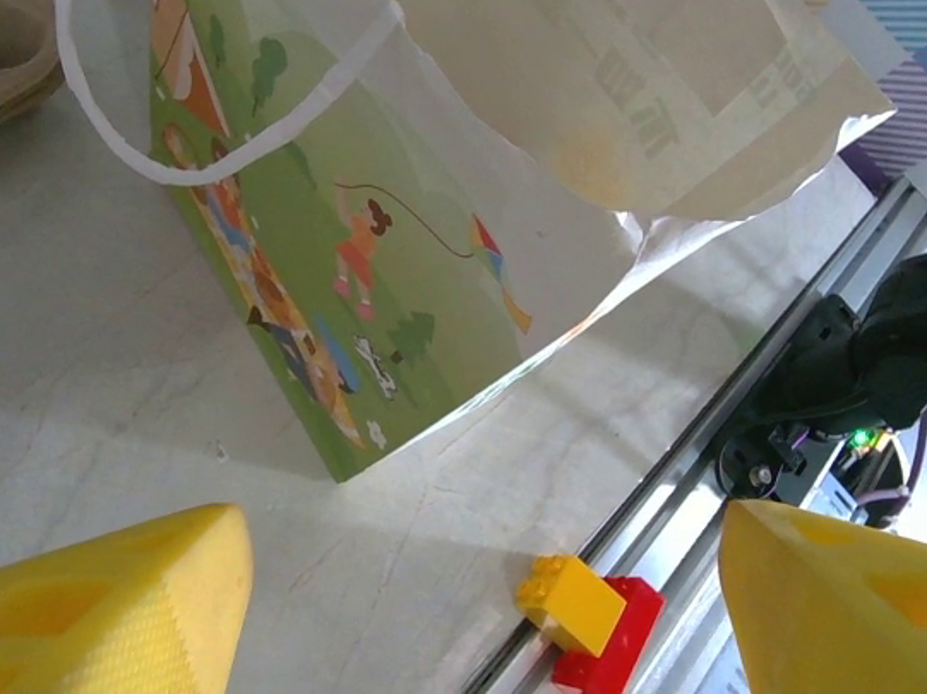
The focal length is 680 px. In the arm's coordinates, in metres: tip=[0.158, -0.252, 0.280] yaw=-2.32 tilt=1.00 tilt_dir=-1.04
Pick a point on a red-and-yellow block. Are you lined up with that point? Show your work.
Red-and-yellow block: pixel (574, 607)
Where the gripper would land, going straight down: (254, 608)
Offset right in the picture: about 0.150 m
Offset up in the picture: about 0.000 m
Picture right, in the arm's axes = (cos(yaw), sin(yaw)) = (cos(-2.32), sin(-2.32)) = (-0.681, -0.732)
Picture up, in the arm's axes = (-sin(yaw), cos(yaw)) = (0.732, -0.681)
Move = offset right * picture right + offset up * picture up = 0.150 * (-0.681, -0.732) + 0.000 * (0.732, -0.681) = (-0.102, -0.110) m
New position = tip + move = (0.158, -0.252) + (-0.102, -0.110) = (0.056, -0.362) m
Length of the move = sqrt((-0.102)^2 + (-0.110)^2) = 0.150 m
Lined up (within 0.02 m)? 0.150 >= 0.02, so no
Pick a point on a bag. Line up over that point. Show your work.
Bag: pixel (441, 172)
Where the gripper would land, going straight down: (254, 608)
Offset right in the picture: about 0.005 m
Offset up in the picture: about 0.088 m
Picture right, in the arm's axes = (cos(yaw), sin(yaw)) = (cos(-2.32), sin(-2.32)) = (-0.681, -0.732)
Picture up, in the arm's axes = (-sin(yaw), cos(yaw)) = (0.732, -0.681)
Move = offset right * picture right + offset up * picture up = 0.005 * (-0.681, -0.732) + 0.088 * (0.732, -0.681) = (0.061, -0.064) m
New position = tip + move = (0.158, -0.252) + (0.061, -0.064) = (0.219, -0.316) m
Length of the move = sqrt(0.061^2 + (-0.064)^2) = 0.088 m
Already lined up (within 0.02 m)? 0.088 >= 0.02, so no
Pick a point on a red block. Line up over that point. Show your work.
Red block: pixel (622, 660)
Where the gripper would land, going straight down: (254, 608)
Offset right in the picture: about 0.177 m
Offset up in the picture: about -0.024 m
Picture right, in the arm's axes = (cos(yaw), sin(yaw)) = (cos(-2.32), sin(-2.32)) = (-0.681, -0.732)
Picture up, in the arm's axes = (-sin(yaw), cos(yaw)) = (0.732, -0.681)
Move = offset right * picture right + offset up * picture up = 0.177 * (-0.681, -0.732) + (-0.024) * (0.732, -0.681) = (-0.138, -0.113) m
New position = tip + move = (0.158, -0.252) + (-0.138, -0.113) = (0.020, -0.365) m
Length of the move = sqrt((-0.138)^2 + (-0.113)^2) = 0.178 m
Already lined up (within 0.02 m)? 0.178 >= 0.02, so no
